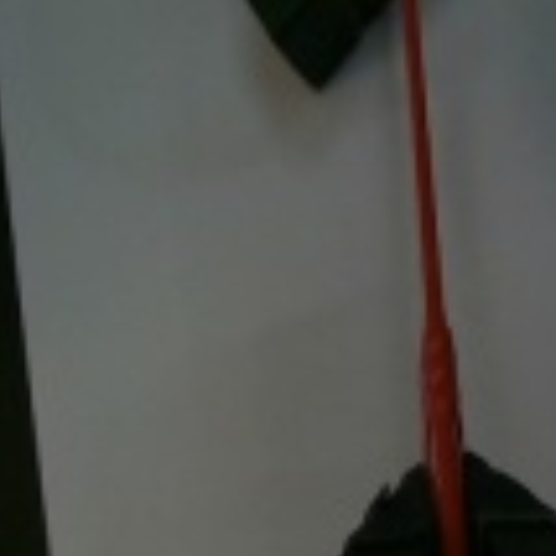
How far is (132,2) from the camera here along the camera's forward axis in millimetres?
331

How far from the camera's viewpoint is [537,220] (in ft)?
0.826

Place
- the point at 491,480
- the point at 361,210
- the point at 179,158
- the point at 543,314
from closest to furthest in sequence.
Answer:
the point at 491,480, the point at 543,314, the point at 361,210, the point at 179,158

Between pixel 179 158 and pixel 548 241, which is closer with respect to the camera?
pixel 548 241

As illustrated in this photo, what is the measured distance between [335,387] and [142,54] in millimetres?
124

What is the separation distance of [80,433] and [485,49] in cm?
18.1

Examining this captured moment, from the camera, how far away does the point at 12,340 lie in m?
0.338

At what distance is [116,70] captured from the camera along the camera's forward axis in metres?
0.331

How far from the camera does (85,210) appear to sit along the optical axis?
0.329m

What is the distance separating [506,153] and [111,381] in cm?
15.7

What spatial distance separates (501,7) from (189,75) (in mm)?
116

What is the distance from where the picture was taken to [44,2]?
350 millimetres

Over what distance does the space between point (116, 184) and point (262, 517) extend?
111 mm

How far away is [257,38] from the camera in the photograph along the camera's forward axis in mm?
305

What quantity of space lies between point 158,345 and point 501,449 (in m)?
0.130

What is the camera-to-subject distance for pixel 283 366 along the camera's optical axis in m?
0.284

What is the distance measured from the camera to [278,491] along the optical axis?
27.9cm

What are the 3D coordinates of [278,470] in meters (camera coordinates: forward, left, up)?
(0.280, 0.000, -0.050)

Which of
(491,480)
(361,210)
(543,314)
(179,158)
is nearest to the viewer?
(491,480)

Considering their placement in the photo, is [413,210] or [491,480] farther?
[413,210]

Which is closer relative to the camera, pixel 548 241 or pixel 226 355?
pixel 548 241

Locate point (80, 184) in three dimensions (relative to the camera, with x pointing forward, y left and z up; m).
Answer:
(0.332, 0.074, 0.026)

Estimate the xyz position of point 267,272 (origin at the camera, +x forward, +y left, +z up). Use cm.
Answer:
(29.2, 0.3, 0.1)
